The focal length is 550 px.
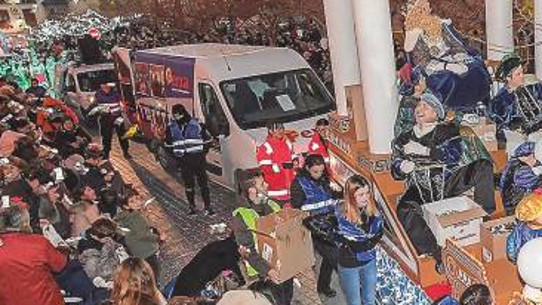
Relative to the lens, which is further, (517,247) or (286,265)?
(286,265)

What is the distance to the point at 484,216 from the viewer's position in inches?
203

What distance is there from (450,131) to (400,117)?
804 mm

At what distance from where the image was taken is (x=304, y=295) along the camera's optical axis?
684cm

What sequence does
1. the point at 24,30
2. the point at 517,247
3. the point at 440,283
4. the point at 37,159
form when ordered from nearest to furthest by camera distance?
the point at 517,247, the point at 440,283, the point at 37,159, the point at 24,30

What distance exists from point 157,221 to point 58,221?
278 cm

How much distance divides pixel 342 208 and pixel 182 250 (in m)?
4.12

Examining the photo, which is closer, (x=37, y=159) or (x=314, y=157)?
(x=314, y=157)

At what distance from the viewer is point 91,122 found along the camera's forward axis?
1755cm

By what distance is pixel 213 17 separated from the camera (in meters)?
29.6

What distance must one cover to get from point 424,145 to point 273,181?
2.75 meters

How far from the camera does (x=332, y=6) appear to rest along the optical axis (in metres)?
8.23

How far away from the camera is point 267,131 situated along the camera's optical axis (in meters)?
9.19

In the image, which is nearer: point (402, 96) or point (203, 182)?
point (402, 96)

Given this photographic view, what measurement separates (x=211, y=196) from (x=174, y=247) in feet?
6.44

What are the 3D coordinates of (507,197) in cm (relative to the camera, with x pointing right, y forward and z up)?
(250, 549, -48)

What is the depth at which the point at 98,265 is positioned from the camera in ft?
19.2

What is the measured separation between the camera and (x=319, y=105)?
10014 millimetres

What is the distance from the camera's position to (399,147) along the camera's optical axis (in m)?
5.71

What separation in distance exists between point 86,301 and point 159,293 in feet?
6.30

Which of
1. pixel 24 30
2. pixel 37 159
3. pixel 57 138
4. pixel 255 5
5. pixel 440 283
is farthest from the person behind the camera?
pixel 24 30

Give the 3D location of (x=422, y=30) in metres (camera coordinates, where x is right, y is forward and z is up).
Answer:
(2.04, 7.20, 1.64)

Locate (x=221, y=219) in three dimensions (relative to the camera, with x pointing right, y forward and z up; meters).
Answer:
(-0.76, 9.46, -1.12)
